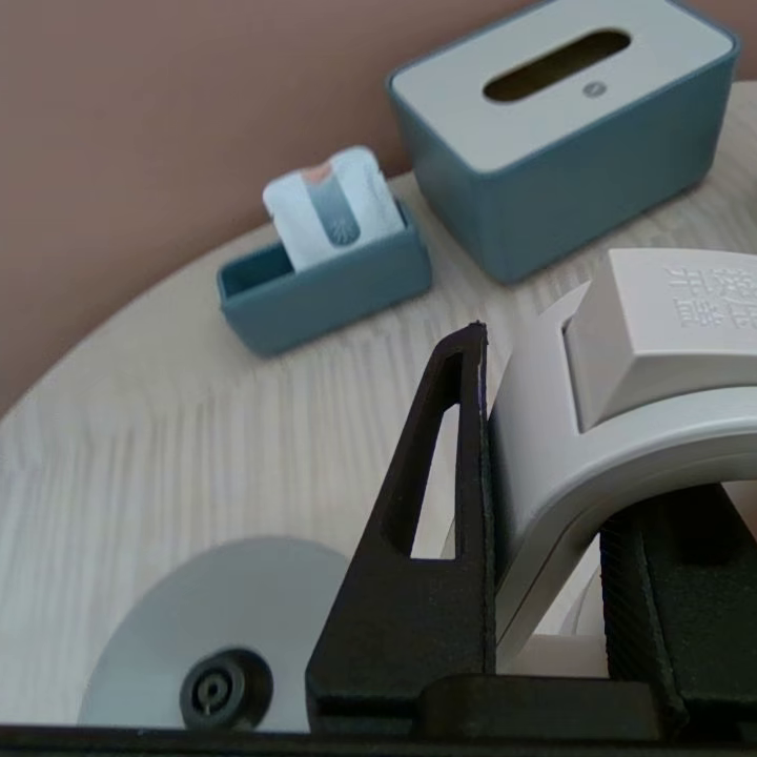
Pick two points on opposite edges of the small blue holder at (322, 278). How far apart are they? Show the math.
Actual size: about 11.9 cm
Opposite edges: (226, 319), (422, 237)
Apparent size = sqrt((422 - 226)^2 + (319 - 237)^2) = 212 px
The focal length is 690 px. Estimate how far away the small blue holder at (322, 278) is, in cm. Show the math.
Distance = focal length * actual size / apparent size = 690 * 11.9 / 212 = 38.7 cm
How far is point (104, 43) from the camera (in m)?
0.365
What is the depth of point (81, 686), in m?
0.316
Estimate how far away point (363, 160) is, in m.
0.416
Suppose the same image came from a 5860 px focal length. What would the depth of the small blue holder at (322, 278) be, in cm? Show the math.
Distance = focal length * actual size / apparent size = 5860 * 11.9 / 212 = 328.9 cm
